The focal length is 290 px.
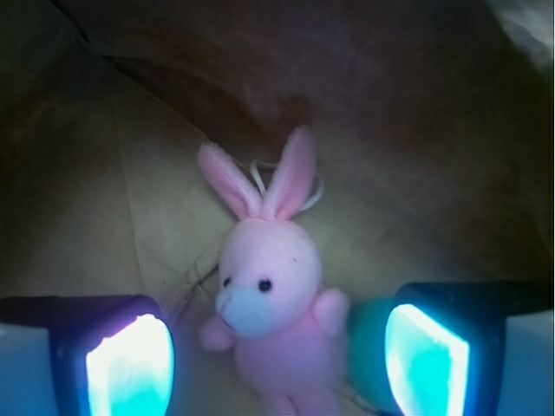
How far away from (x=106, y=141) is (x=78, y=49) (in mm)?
37

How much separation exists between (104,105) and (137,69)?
0.022 meters

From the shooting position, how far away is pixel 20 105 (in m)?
0.104

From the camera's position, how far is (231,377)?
0.114 metres

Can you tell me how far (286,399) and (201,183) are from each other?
8.9 cm

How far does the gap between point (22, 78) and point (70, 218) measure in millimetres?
57

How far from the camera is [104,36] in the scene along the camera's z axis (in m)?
0.100

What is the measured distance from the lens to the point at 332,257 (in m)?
0.119

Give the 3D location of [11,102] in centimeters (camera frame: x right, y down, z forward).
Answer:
(-9.7, -4.2, 10.0)

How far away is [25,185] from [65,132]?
0.093ft

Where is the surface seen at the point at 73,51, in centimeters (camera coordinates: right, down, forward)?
(-7.4, -6.2, 10.3)

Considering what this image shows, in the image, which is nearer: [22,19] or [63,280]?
[22,19]

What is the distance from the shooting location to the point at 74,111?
0.119 metres

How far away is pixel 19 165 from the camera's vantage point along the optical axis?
11.5 centimetres

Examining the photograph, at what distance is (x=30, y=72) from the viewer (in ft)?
0.317

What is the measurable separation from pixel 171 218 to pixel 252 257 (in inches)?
1.81

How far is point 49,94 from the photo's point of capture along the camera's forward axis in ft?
0.359

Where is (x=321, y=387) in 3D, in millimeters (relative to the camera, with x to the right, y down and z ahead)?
(19, 59, 94)

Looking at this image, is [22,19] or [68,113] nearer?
[22,19]

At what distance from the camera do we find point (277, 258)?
0.093 m
